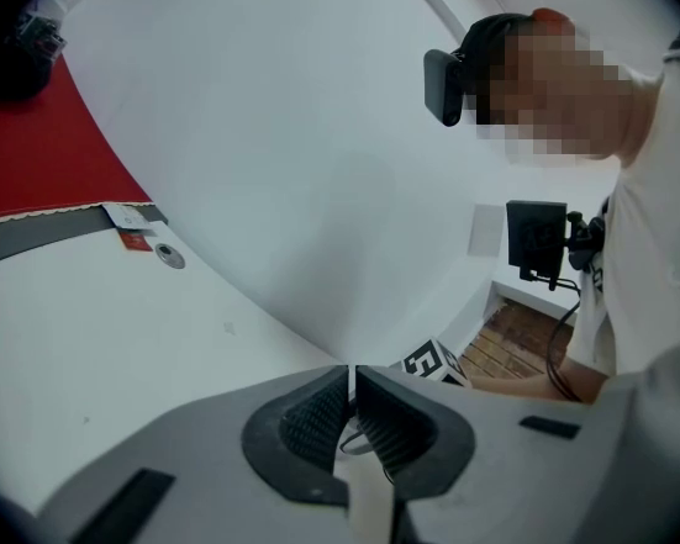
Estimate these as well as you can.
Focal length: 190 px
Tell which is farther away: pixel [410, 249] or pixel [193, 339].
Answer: pixel [410, 249]
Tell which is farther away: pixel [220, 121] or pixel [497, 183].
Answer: pixel [497, 183]
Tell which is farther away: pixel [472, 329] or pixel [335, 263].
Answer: pixel [472, 329]
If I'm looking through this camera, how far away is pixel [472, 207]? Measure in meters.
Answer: 0.689
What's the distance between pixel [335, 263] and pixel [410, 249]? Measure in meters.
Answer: 0.284
